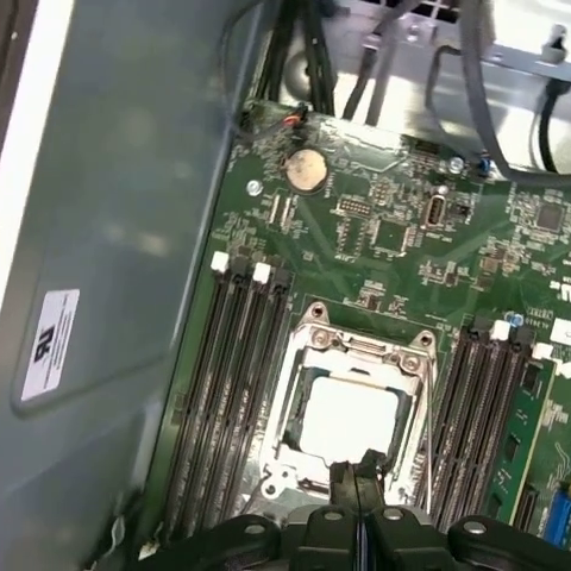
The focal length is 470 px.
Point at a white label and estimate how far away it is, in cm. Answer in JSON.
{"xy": [58, 308], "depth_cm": 12.9}
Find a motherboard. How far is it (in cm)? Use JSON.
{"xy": [441, 318], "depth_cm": 23.7}
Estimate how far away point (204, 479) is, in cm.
24.1
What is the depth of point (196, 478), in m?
0.241
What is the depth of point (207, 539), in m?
0.096
